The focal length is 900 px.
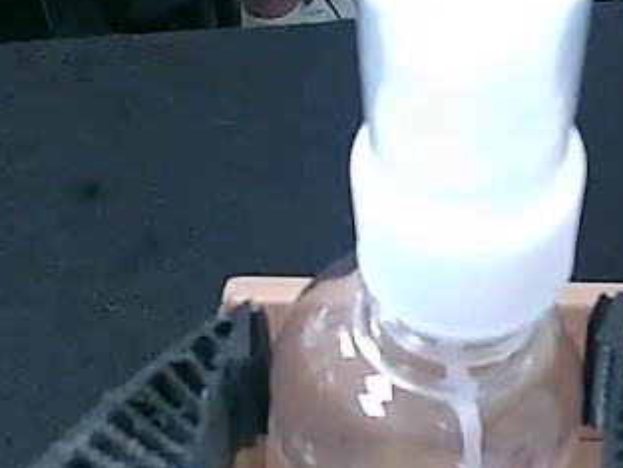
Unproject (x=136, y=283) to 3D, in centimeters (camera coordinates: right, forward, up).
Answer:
(-4.8, 25.2, -1.4)

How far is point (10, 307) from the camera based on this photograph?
0.25 m

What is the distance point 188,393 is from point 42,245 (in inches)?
6.46

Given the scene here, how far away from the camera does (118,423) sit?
0.11 meters

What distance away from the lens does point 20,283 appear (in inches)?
10.15

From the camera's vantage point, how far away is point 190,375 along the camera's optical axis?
119mm

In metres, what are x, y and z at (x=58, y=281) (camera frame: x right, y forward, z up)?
(-0.070, 0.256, -0.013)

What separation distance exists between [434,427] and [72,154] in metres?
0.20

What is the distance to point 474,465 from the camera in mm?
121

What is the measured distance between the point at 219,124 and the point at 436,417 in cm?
18.4

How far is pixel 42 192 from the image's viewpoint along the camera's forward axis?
0.28 meters

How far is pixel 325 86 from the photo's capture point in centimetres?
29.2

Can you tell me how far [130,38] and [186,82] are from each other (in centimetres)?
3.4

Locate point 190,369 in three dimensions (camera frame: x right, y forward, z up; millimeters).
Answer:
(-16, 119, -18)

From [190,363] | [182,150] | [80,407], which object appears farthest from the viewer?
[182,150]

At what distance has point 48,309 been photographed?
251mm

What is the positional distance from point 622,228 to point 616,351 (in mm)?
131

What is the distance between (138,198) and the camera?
27.2 cm

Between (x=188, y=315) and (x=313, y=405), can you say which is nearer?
(x=313, y=405)

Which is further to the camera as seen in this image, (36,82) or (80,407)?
(36,82)

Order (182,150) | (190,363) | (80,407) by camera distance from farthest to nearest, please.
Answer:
(182,150) > (80,407) > (190,363)

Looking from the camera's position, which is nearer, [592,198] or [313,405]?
[313,405]

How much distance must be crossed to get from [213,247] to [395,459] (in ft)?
0.46
